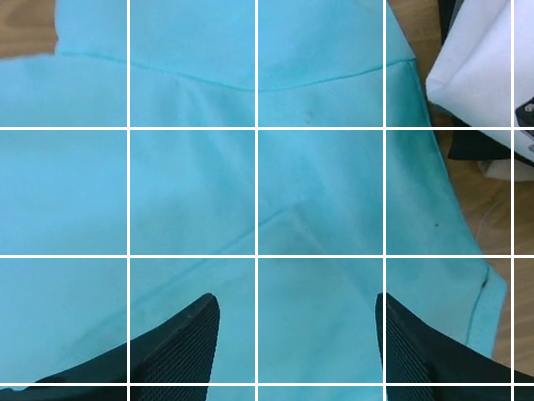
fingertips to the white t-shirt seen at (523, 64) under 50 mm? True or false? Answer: false
